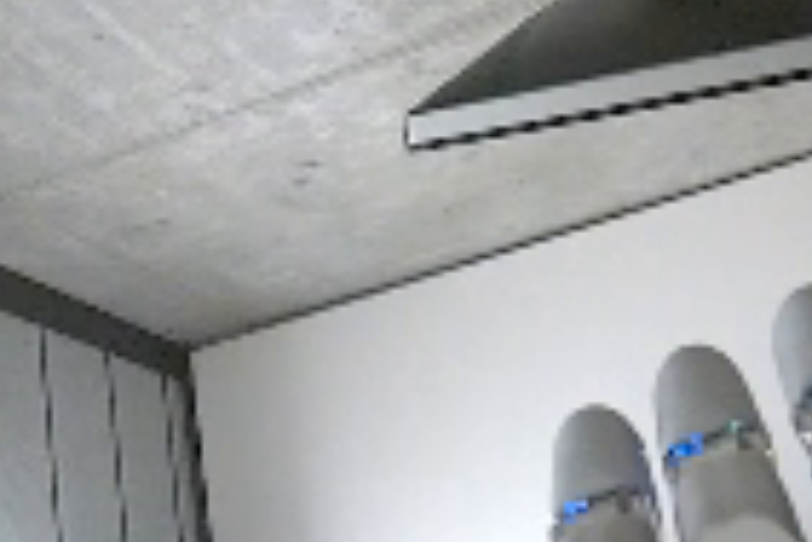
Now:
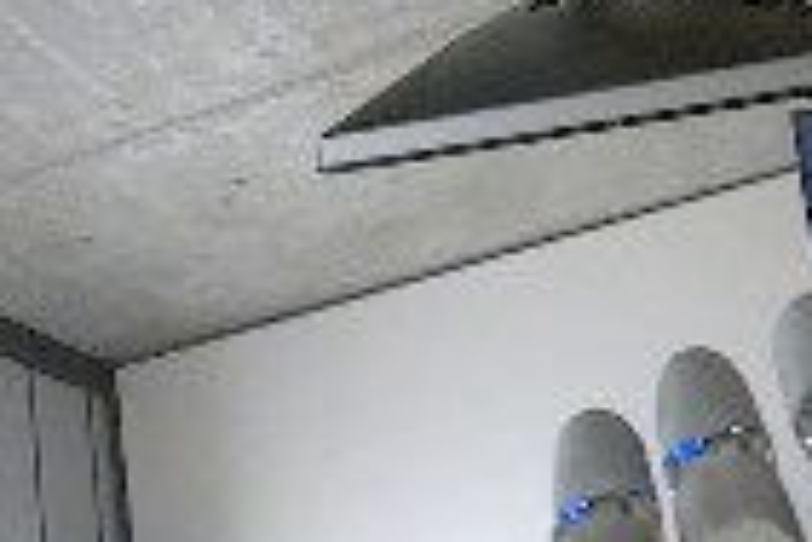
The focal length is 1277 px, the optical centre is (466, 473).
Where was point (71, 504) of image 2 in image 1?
[150, 487]
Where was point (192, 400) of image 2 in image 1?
[267, 382]
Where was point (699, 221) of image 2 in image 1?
[777, 191]
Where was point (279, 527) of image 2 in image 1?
[355, 507]
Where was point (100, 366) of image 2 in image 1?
[175, 348]
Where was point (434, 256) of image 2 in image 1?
[506, 233]
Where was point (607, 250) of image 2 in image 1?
[684, 222]
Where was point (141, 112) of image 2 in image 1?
[216, 95]
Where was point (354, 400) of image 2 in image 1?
[427, 379]
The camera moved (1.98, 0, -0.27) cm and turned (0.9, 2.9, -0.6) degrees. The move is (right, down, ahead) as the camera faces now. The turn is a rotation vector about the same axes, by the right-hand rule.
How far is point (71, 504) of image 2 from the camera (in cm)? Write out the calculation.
In image 1: (150, 487)
Lens distortion: small
Corrected for the turn = (150, 487) rotated by (-0.9, -2.9, 0.6) degrees = (80, 504)
Disparity in x = 80 - 71 = 9 px, too small to triangulate
Estimated depth ≈ 245.8 cm
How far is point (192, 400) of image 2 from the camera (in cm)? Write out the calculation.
In image 1: (267, 382)
Lens distortion: small
Corrected for the turn = (267, 382) rotated by (-0.9, -2.9, 0.6) degrees = (201, 399)
Disparity in x = 201 - 192 = 9 px, too small to triangulate
Estimated depth ≈ 261.9 cm
